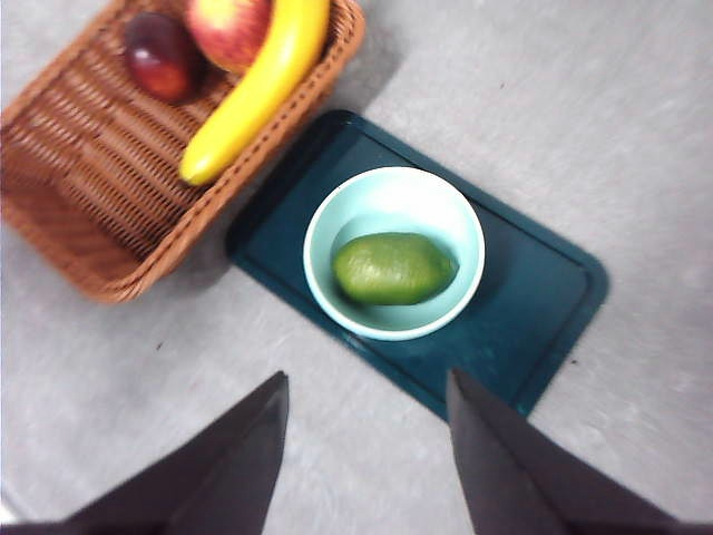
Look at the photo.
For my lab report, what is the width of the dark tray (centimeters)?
16.0 cm
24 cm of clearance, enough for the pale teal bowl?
yes
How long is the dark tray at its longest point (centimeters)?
26.8 cm
